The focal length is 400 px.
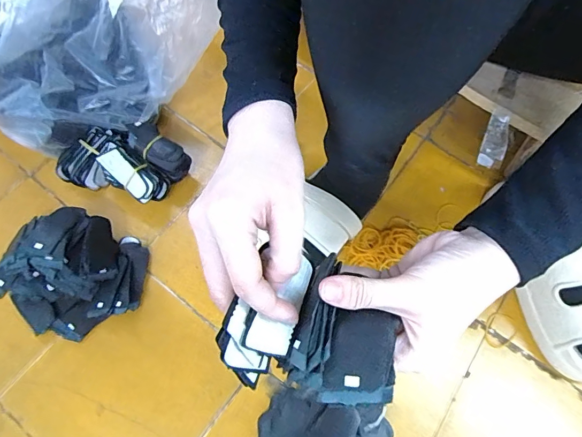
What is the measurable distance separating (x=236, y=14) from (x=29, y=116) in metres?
0.342

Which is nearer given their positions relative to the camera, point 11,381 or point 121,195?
point 11,381

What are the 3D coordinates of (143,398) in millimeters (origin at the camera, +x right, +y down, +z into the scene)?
(-162, 197, 437)

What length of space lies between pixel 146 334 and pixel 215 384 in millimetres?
99

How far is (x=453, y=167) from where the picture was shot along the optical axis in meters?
0.583

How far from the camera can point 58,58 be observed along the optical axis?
0.505 meters

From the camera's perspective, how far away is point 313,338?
229mm

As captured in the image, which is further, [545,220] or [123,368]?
[123,368]

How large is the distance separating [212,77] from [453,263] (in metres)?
0.527

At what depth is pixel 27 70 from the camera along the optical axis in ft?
1.614

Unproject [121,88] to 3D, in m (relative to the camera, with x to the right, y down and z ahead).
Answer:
(-0.227, -0.174, 0.528)

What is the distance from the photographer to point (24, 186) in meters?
0.527

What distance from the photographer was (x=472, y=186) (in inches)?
22.56

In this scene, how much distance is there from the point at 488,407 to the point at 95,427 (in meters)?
0.428

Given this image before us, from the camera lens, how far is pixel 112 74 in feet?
1.700

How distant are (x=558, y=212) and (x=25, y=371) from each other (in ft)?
1.733

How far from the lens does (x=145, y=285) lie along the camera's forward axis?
1.588 feet

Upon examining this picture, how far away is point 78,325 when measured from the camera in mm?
457

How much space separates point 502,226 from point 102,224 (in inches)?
17.00

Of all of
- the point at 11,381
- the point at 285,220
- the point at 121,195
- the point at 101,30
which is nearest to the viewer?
the point at 285,220

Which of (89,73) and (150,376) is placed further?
(89,73)

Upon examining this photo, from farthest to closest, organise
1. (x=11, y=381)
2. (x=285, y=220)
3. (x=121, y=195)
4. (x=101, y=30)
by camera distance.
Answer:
(x=121, y=195) → (x=101, y=30) → (x=11, y=381) → (x=285, y=220)

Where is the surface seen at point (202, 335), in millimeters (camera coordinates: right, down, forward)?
(-106, 140, 477)
